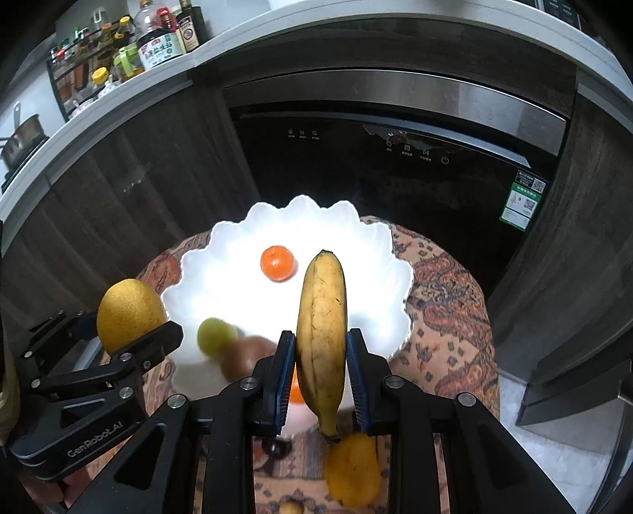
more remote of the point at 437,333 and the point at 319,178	The point at 319,178
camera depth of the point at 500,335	44 centimetres
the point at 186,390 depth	19 centimetres
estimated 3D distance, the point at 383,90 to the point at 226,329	35 centimetres
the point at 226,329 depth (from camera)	25 centimetres
